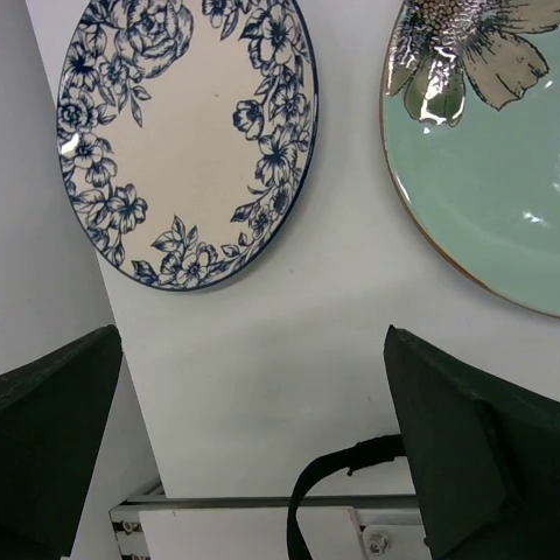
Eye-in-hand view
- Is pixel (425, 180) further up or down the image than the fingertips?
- Up
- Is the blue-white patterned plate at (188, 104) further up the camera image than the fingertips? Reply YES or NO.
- YES
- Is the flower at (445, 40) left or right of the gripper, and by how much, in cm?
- 9.1 cm right
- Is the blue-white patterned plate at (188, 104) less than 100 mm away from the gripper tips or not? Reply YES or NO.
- NO
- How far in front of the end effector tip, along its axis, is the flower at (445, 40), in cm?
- About 14.4 cm
